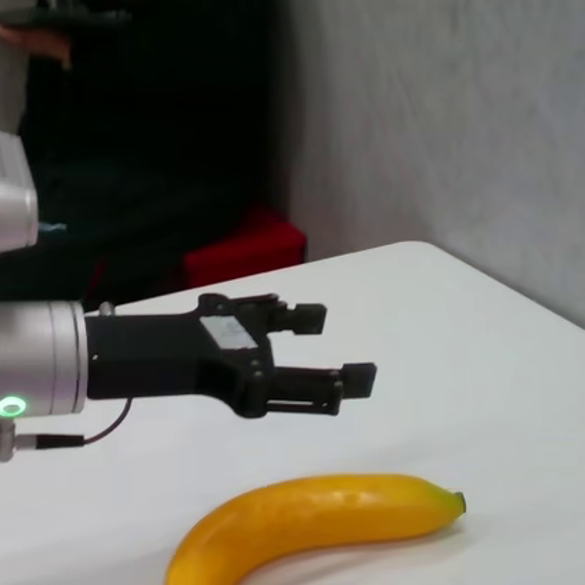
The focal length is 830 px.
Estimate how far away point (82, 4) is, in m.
1.13
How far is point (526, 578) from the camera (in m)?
0.49
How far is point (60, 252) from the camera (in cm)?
115.4
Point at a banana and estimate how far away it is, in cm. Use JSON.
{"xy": [306, 530], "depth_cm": 51.1}
